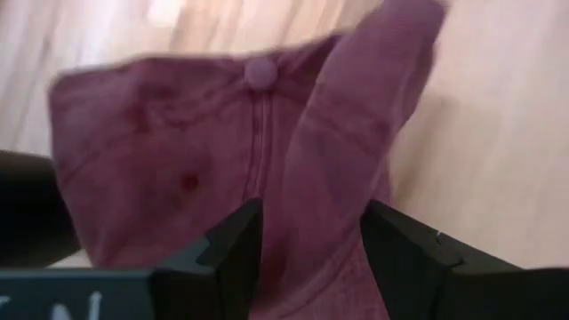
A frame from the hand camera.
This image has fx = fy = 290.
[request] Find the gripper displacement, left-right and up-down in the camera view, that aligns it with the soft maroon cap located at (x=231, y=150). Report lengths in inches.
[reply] Lining the jaws up with the soft maroon cap located at (x=231, y=150) requires a translation of 1.5 inches left and 0.5 inches up.
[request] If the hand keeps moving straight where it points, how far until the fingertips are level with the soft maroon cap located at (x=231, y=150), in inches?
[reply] Along the tool axis, the soft maroon cap located at (x=231, y=150) sits beyond the tool tip by 1.6 inches.
